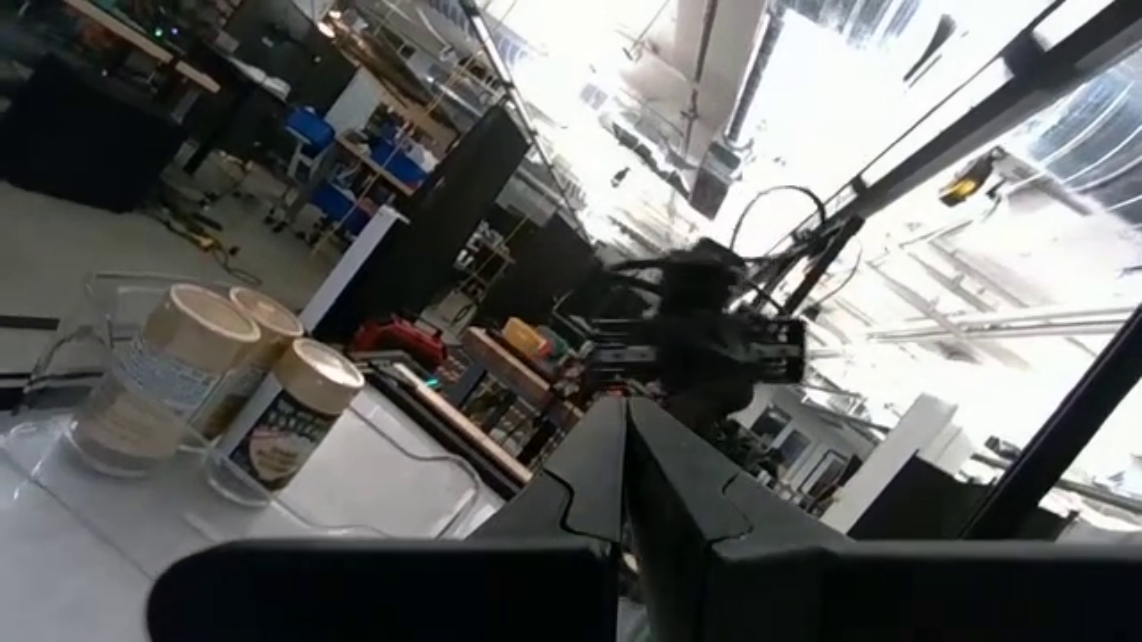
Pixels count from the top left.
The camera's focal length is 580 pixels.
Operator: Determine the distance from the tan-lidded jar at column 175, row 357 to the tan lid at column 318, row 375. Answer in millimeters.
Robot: 85 millimeters.
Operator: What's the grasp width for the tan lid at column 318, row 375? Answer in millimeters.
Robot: 54 millimeters.
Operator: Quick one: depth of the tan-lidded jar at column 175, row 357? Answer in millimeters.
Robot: 345 millimeters.
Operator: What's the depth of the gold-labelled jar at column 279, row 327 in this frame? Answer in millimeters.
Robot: 422 millimeters.
